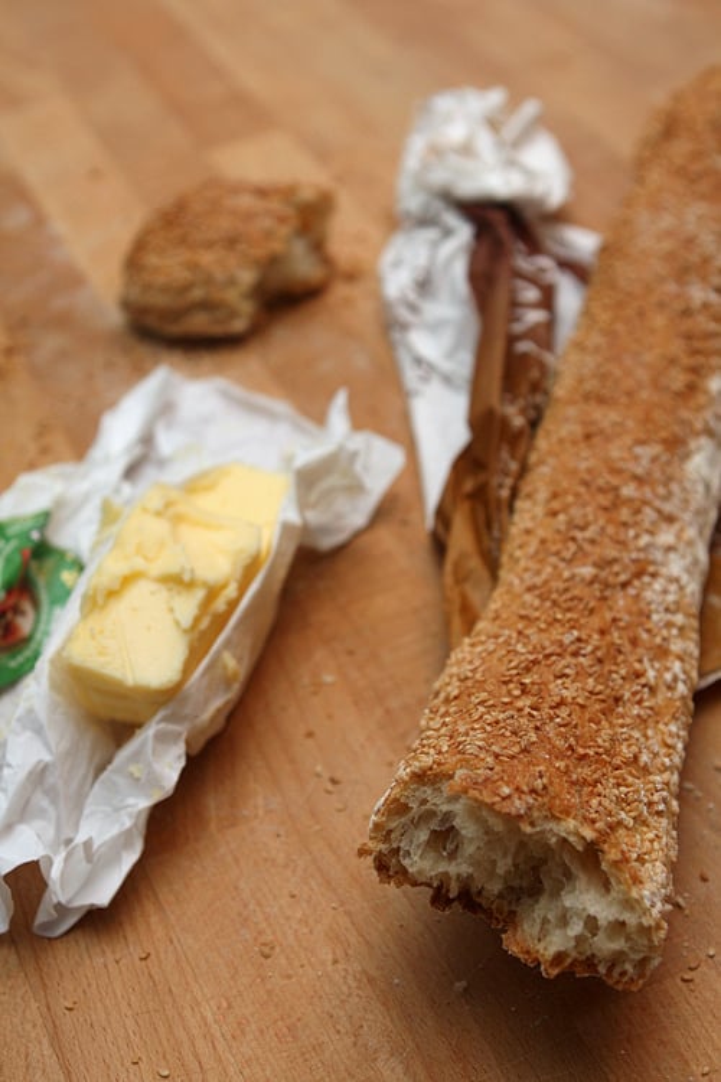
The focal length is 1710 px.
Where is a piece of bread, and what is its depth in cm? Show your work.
Position in the image: (225, 257)
Edges: (121, 303), (330, 211)
Apparent size = √((330 - 121)² + (303 - 211)²) = 228 px
Real size ≈ 7.0 cm
Depth = focal length · real size / apparent size = 1710 · 7.0 / 228 = 52.5 cm
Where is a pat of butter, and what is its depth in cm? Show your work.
Position in the image: (170, 587)
Edges: (87, 709), (254, 469)
Apparent size = √((254 - 87)² + (709 - 469)²) = 292 px
Real size ≈ 7.0 cm
Depth = focal length · real size / apparent size = 1710 · 7.0 / 292 = 41.0 cm
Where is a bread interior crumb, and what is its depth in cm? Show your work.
Position in the image: (522, 883)
Edges: (392, 817), (655, 952)
Apparent size = √((655 - 392)² + (952 - 817)²) = 296 px
Real size ≈ 6.3 cm
Depth = focal length · real size / apparent size = 1710 · 6.3 / 296 = 36.4 cm
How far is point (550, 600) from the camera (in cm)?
40.6
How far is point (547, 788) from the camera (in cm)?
36.1
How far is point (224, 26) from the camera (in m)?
0.661
